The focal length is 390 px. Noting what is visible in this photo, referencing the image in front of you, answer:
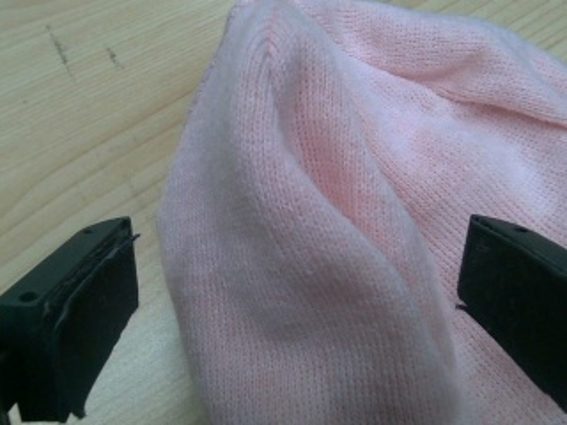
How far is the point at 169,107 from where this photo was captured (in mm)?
168

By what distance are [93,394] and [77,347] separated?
75 millimetres

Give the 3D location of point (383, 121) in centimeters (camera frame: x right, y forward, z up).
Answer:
(3.9, 15.4, 3.6)

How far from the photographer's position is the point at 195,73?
0.174m

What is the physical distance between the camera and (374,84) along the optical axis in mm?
158

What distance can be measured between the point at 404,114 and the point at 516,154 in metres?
0.043

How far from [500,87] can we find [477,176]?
0.037m

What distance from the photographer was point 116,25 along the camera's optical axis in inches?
7.30

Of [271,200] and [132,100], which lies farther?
[132,100]

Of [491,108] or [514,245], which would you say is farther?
[491,108]

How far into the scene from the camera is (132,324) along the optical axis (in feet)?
0.438

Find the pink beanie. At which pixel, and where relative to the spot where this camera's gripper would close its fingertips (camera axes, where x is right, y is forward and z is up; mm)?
[342,177], offset (16, 2, 18)

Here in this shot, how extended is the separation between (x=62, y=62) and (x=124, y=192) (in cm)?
8.0

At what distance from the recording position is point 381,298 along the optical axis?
3.89 inches

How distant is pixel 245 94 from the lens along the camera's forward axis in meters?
0.102

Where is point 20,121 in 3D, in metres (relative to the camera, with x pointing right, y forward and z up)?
(-0.119, 0.165, 0.041)

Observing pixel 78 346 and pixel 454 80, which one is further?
pixel 454 80

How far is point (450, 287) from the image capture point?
12.5 cm
